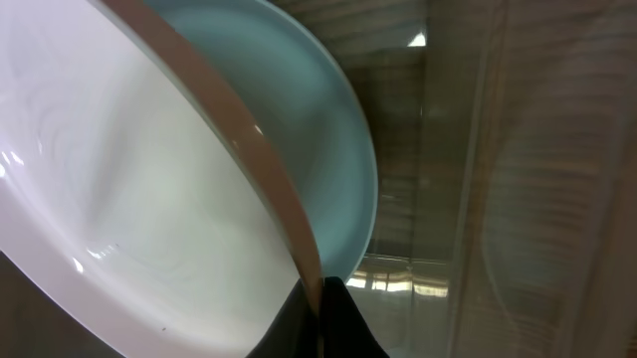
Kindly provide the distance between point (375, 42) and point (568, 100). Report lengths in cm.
9.4 cm
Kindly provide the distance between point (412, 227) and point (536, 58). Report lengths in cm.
10.2 cm
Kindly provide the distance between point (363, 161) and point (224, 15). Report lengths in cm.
9.3 cm
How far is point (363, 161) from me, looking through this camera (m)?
0.156 m
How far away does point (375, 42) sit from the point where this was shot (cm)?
16.2 cm
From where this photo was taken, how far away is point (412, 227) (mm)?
184 mm
